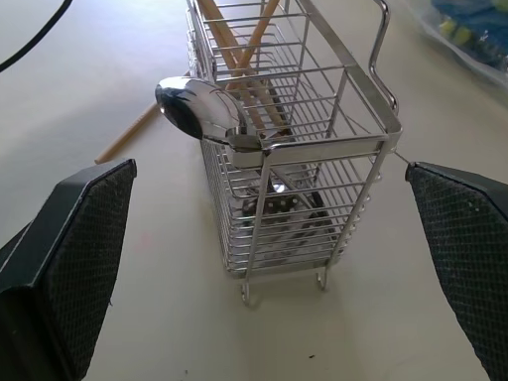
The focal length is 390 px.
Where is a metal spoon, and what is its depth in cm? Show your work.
Location: (200, 109)
Endpoints: (198, 138), (222, 89)
Size in pixels = sqrt((222 - 198)**2 + (138 - 89)**2) = 55 px
Physical size ~ 2.5 cm
Distance from the camera = focal length * physical size / size in pixels = 390 * 2.5 / 55 = 17.7 cm
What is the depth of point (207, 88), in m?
0.178
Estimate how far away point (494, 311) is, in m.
0.069
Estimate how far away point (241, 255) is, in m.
0.244
